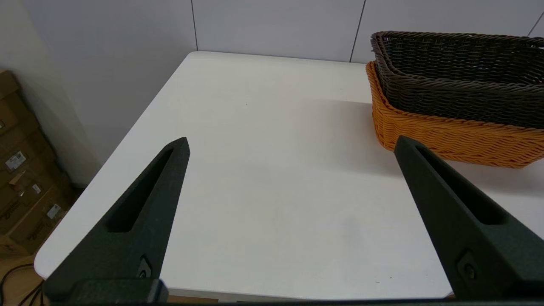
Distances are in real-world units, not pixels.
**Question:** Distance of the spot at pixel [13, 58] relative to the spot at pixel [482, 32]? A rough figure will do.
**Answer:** 1216 mm.

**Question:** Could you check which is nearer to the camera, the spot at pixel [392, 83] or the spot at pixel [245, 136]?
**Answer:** The spot at pixel [392, 83].

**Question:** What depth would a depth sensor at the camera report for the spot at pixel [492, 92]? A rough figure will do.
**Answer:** 362 mm.

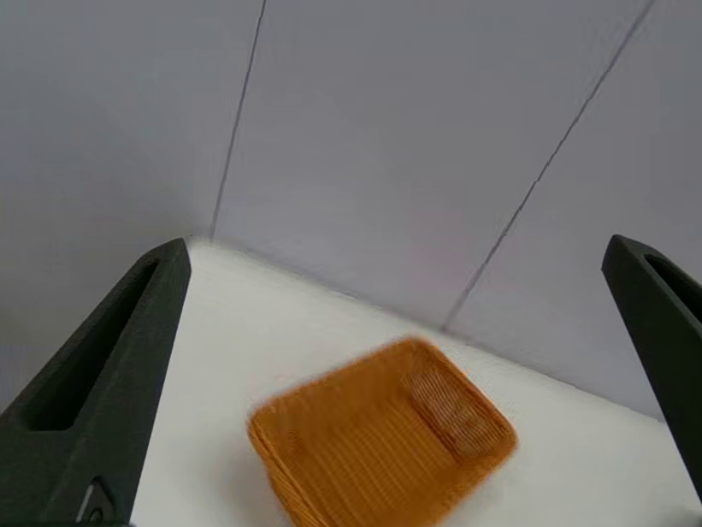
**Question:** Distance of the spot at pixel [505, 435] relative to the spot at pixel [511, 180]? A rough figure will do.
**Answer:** 319 mm.

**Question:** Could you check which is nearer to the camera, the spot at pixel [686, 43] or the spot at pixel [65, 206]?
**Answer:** The spot at pixel [686, 43].

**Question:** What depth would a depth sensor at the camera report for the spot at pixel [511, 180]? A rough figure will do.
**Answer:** 705 mm.

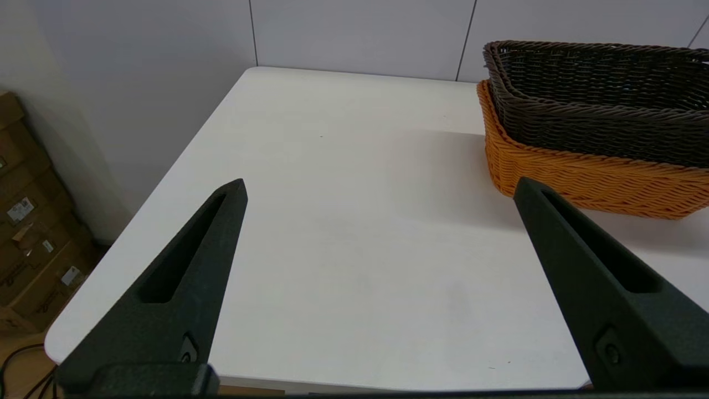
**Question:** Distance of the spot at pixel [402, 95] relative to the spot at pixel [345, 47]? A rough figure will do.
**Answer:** 143 mm.

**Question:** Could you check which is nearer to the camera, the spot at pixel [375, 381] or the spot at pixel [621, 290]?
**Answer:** The spot at pixel [621, 290].

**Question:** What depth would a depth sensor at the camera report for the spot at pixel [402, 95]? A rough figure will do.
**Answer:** 653 mm.

